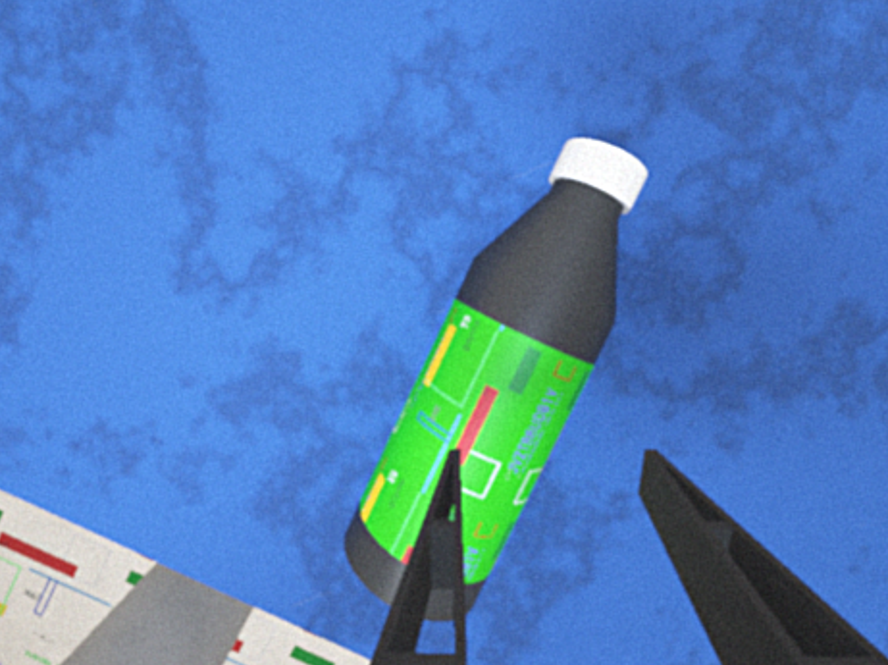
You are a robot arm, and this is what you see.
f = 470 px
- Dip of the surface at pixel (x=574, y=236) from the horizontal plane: 25°
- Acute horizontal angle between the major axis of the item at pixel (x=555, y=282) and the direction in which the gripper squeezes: 65°
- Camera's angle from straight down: 8°
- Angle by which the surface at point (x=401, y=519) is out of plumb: 59°
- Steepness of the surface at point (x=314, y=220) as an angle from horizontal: 0°
